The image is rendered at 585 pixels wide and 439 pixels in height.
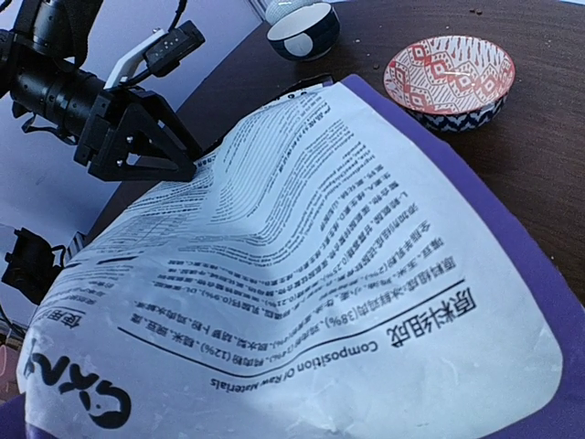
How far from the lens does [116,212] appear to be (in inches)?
20.32

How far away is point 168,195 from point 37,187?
1.566 feet

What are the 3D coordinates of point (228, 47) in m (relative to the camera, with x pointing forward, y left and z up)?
(0.663, 0.168, 0.412)

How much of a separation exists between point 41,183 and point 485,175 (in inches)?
27.83

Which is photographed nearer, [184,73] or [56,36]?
[56,36]

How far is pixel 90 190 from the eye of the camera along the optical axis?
542mm

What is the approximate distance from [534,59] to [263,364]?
1.283 feet

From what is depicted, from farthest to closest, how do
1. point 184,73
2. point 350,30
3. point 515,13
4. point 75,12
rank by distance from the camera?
point 184,73, point 350,30, point 515,13, point 75,12

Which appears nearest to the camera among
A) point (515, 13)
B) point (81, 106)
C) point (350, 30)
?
point (81, 106)

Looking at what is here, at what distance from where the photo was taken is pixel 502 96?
187mm

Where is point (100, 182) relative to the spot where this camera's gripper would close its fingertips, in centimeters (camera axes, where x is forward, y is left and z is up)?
(45.7, 40.8, 12.6)

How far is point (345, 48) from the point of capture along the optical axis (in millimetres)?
421

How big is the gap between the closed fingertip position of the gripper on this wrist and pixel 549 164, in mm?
252

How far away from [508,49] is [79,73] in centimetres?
45.7

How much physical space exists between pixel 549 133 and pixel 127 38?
0.72 metres

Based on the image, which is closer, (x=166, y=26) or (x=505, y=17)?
(x=505, y=17)

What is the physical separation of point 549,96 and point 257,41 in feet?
1.90

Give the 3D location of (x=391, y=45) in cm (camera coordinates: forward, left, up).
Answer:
(37.3, -13.1, 23.9)

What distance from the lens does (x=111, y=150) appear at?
208 mm

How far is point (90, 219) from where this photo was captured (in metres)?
0.56

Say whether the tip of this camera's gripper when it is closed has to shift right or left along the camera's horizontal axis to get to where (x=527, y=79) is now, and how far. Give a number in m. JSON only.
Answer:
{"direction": "right", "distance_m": 0.241}

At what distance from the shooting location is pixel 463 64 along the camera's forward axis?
25.2 centimetres

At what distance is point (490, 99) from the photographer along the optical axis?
23.4cm

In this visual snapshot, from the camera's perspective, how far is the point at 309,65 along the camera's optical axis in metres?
0.44

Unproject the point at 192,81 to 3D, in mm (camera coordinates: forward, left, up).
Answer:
(626, 236, 304)

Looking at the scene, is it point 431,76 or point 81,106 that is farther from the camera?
point 431,76
